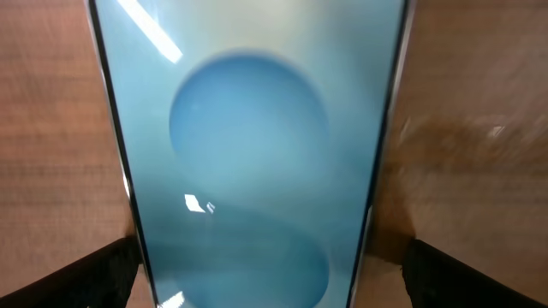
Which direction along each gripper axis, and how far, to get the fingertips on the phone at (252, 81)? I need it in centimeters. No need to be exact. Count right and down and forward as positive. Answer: (0, -6, 0)
